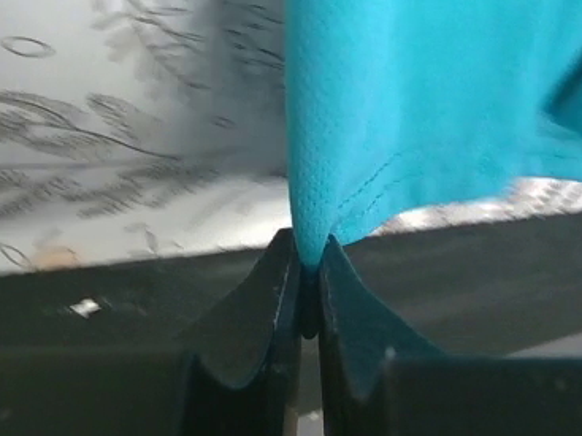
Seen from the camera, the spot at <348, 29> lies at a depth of 12 centimetres.
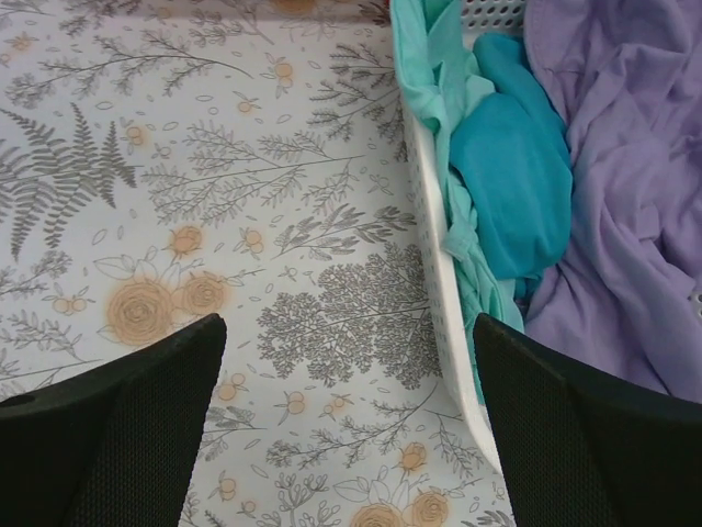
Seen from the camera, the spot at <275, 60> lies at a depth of 32 centimetres.
